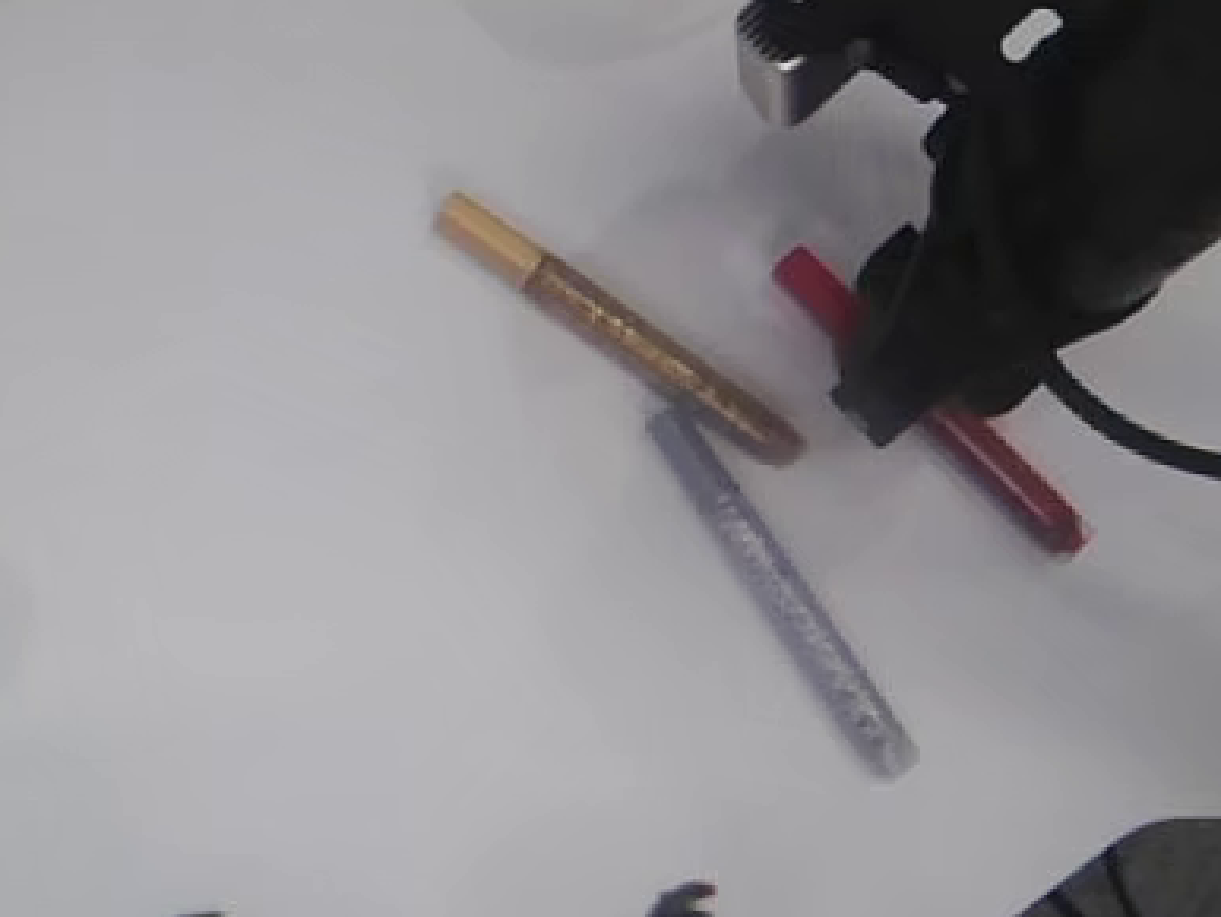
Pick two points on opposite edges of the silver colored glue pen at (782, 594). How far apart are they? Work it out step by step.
Physical span ≈ 13.0 cm
Endpoints: (658, 411), (903, 772)
Span in pixels = sqrt((903 - 658)^2 + (772 - 411)^2) = 436 px
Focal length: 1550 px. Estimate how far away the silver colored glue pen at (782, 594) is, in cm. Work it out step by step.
Depth = focal length * physical span / span in pixels = 1550 * 13.0 / 436 = 46.2 cm
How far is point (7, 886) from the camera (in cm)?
41.4
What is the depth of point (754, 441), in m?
0.465
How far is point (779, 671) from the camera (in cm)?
46.8
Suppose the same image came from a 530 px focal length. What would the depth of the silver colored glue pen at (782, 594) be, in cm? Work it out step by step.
Depth = focal length * physical span / span in pixels = 530 * 13.0 / 436 = 15.8 cm
